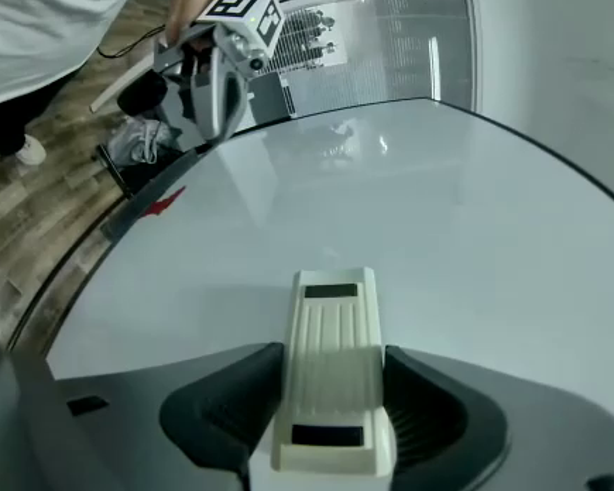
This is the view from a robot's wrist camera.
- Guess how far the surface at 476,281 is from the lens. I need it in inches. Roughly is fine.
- It's about 5 inches away.
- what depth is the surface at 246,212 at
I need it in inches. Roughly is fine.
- Roughly 12 inches.
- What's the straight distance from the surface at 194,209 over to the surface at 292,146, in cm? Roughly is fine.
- Around 28 centimeters, point to point.
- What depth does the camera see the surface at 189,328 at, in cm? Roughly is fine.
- It's roughly 19 centimeters from the lens.
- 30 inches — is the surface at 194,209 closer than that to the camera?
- yes
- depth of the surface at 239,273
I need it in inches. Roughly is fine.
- About 9 inches from the camera.
